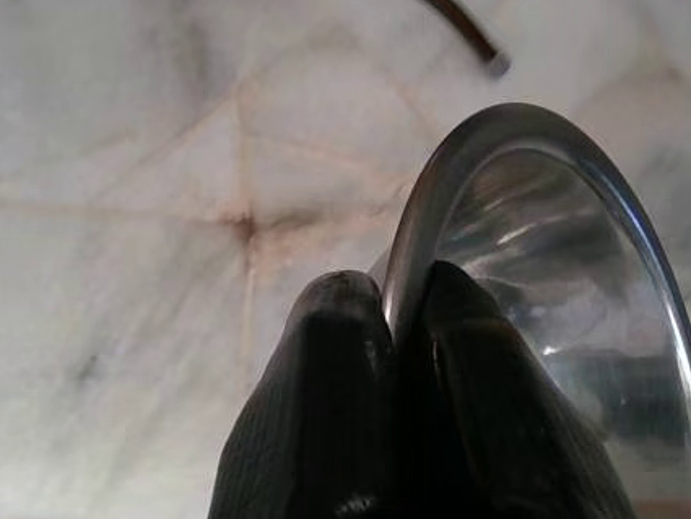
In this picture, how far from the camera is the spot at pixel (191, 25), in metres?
0.746
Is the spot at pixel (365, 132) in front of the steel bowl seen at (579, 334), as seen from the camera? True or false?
false
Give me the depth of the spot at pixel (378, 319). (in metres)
0.077
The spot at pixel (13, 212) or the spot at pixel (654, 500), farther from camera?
spot at pixel (13, 212)
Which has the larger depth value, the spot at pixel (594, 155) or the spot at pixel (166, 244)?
spot at pixel (166, 244)
